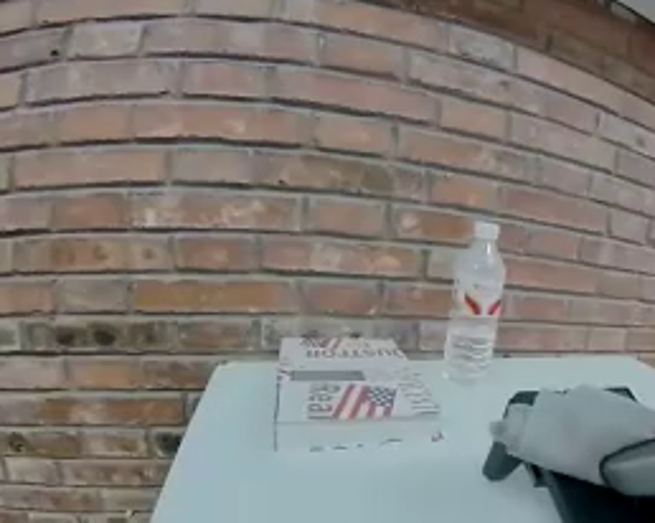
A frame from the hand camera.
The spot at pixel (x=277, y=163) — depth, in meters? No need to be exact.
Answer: From where the picture was taken, the spot at pixel (x=277, y=163) is about 0.56 meters away.
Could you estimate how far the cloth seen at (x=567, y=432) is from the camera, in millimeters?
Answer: The camera sees the cloth seen at (x=567, y=432) at a depth of 183 millimeters.
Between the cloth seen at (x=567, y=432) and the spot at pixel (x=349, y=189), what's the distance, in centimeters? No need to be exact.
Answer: In the real scene, the cloth seen at (x=567, y=432) and the spot at pixel (x=349, y=189) are separated by 46 centimeters, point to point.
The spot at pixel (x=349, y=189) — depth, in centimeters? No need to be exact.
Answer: From where the picture was taken, the spot at pixel (x=349, y=189) is about 57 centimeters away.
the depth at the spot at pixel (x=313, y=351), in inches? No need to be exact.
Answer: The camera sees the spot at pixel (x=313, y=351) at a depth of 21 inches.
